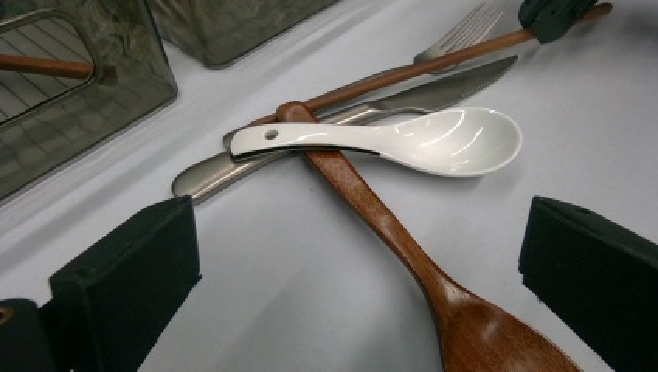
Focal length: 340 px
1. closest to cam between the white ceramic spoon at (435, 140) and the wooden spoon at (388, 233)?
wooden spoon
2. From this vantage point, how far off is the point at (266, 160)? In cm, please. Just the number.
16.1
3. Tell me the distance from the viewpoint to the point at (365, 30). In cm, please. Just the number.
24.2
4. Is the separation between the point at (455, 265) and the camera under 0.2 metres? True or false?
true
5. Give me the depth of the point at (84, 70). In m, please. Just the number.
0.141
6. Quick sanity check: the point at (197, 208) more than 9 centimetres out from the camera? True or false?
true
